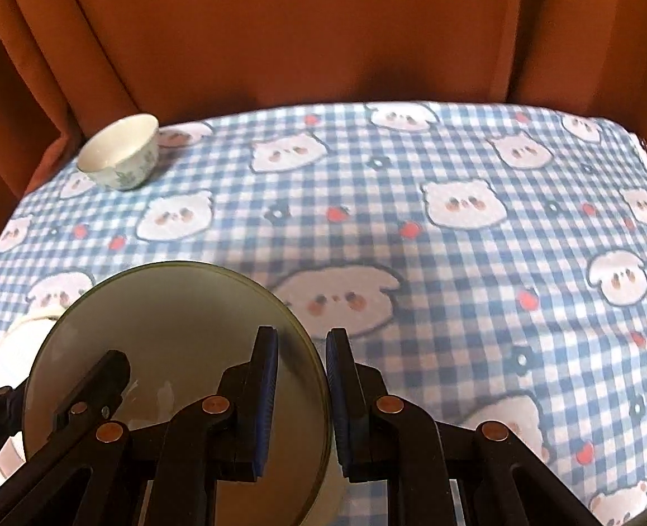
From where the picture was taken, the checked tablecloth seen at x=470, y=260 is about 0.325m away.
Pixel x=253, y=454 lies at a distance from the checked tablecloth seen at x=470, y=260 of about 0.310m.
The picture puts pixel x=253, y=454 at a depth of 0.063m.
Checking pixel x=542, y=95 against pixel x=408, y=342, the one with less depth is pixel x=408, y=342.
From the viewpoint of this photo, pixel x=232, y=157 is 0.440m away.
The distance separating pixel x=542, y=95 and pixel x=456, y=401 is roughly 0.520m.
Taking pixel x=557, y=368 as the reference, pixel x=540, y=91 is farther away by 0.196m.
